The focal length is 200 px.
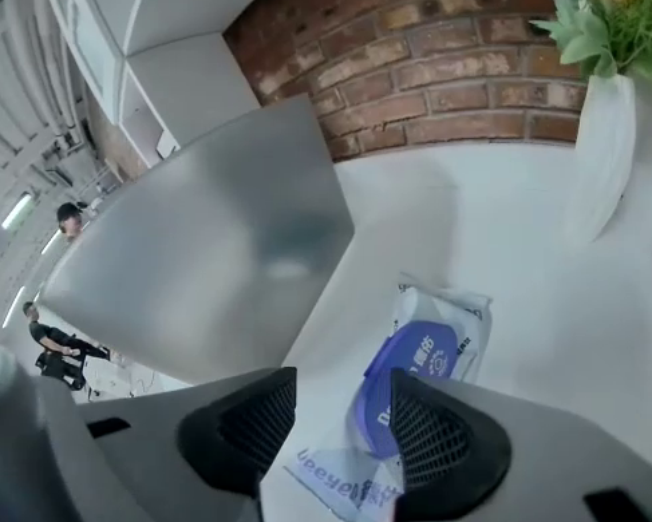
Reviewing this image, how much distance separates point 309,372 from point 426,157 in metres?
0.404

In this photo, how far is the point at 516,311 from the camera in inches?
6.12

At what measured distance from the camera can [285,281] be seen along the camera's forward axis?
22.6 cm

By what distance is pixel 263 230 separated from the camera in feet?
0.639

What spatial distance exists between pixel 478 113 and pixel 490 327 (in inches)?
15.26

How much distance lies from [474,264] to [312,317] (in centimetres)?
22.1

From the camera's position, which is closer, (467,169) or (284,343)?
(284,343)

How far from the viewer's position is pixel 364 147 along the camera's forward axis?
464 mm

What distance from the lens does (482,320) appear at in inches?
6.63

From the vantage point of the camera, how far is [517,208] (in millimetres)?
238

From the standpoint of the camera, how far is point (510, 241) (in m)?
0.209

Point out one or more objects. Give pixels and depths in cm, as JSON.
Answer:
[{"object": "grey box", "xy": [221, 248], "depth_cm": 16.1}, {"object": "blue-and-white wipes pack", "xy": [433, 336], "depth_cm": 13.4}]

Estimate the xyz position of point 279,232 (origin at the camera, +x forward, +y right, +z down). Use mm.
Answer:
(211, -49, -30)

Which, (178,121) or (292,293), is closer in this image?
(292,293)

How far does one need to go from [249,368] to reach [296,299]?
0.096 m

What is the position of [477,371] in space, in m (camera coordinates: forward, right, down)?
(0.140, 0.136, 0.100)

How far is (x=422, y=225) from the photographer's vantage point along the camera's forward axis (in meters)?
0.301

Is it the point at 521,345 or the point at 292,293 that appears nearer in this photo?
the point at 521,345
